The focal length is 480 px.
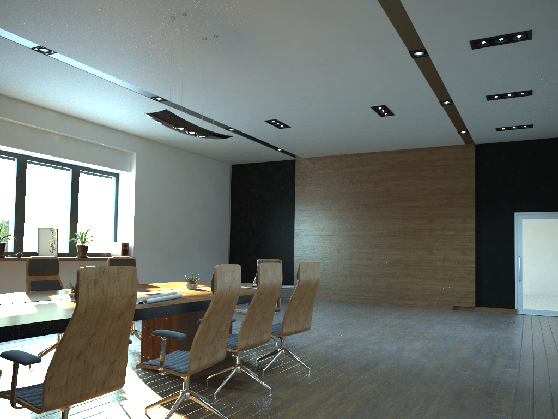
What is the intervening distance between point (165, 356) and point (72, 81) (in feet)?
17.4

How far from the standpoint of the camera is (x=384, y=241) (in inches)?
456

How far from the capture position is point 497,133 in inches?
388

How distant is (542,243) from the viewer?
10.1 metres

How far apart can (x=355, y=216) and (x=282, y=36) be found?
6.89 metres

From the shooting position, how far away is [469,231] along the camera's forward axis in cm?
1069

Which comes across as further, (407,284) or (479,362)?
(407,284)

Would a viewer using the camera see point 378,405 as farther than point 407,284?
No

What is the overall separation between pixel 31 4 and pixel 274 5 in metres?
2.49

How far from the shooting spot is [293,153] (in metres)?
12.1

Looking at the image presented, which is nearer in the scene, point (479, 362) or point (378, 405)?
point (378, 405)

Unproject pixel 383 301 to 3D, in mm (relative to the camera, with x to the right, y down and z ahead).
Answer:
(2488, 1657, 11509)

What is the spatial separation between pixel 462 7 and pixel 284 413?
167 inches

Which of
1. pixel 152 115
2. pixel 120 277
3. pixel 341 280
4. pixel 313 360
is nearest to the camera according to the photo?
pixel 120 277

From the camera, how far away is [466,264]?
35.1ft

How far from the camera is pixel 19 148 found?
8325 millimetres

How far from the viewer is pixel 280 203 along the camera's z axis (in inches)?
514

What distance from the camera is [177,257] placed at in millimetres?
11788

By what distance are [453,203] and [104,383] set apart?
963cm

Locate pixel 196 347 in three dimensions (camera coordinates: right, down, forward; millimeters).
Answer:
(-549, 771, 3211)

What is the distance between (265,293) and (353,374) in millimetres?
1463

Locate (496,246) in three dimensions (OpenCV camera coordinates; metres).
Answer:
(4.74, 0.33, 10.51)

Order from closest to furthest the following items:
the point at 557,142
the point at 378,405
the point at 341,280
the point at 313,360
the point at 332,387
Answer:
the point at 378,405 → the point at 332,387 → the point at 313,360 → the point at 557,142 → the point at 341,280
